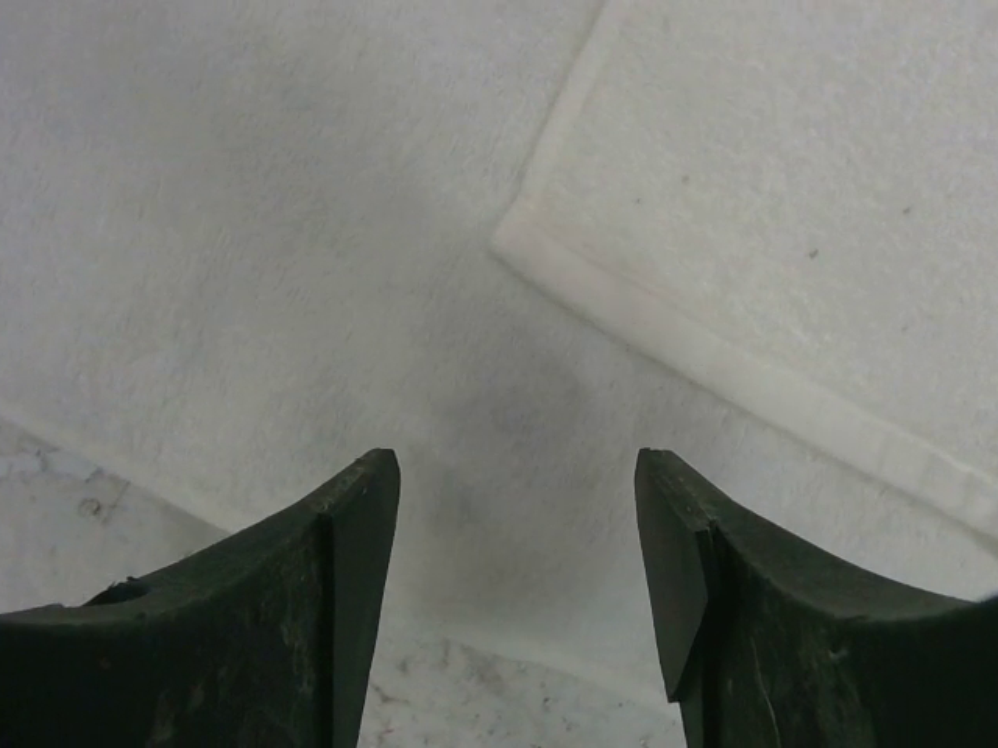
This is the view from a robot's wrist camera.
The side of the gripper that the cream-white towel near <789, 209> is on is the right.
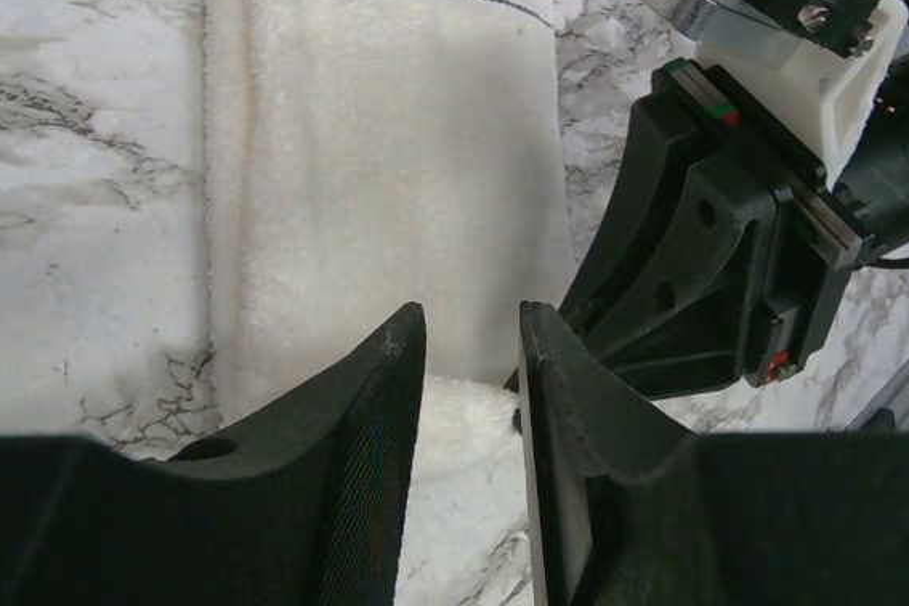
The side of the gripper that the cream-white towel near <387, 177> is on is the left.
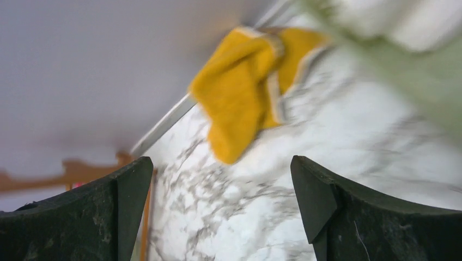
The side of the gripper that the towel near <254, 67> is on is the right.
